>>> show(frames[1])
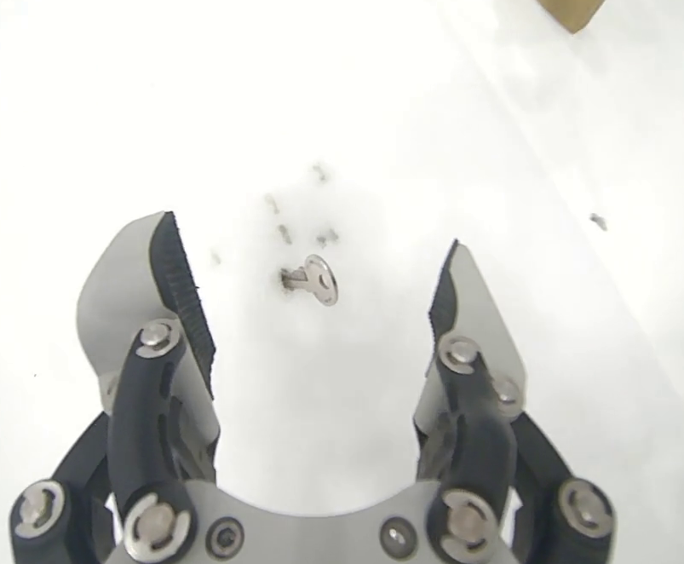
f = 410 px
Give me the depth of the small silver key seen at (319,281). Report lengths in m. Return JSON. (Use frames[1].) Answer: {"result_m": 0.169}
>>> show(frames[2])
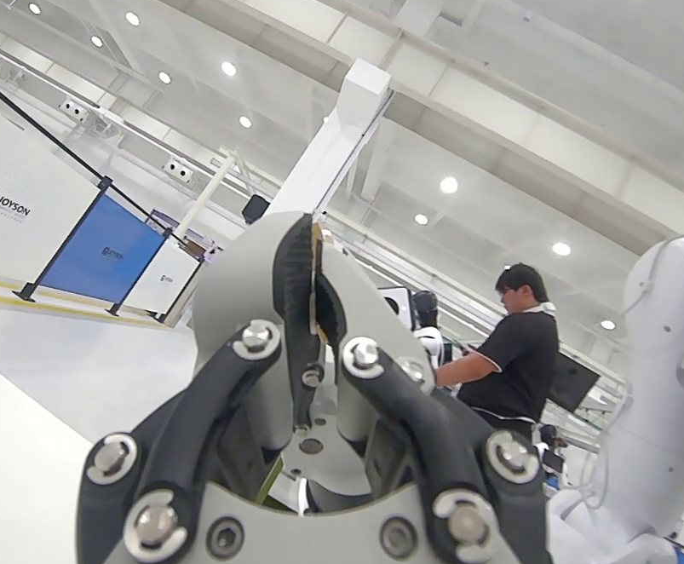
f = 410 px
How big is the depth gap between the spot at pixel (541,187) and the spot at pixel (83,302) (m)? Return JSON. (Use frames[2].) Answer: {"result_m": 0.653}
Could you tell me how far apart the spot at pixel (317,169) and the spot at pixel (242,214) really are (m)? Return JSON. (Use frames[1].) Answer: {"result_m": 0.038}
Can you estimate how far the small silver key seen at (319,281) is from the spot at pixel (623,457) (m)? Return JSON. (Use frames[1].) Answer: {"result_m": 0.135}
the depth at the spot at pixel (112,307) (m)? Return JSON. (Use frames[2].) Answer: {"result_m": 4.197}
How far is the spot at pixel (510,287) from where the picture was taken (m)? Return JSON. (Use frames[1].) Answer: {"result_m": 0.162}
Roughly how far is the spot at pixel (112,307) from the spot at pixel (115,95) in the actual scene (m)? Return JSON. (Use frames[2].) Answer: {"result_m": 3.757}
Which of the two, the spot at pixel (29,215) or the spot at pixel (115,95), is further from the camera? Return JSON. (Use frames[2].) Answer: {"result": "spot at pixel (115,95)"}
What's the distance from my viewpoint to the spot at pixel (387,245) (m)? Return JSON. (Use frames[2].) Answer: {"result_m": 6.324}
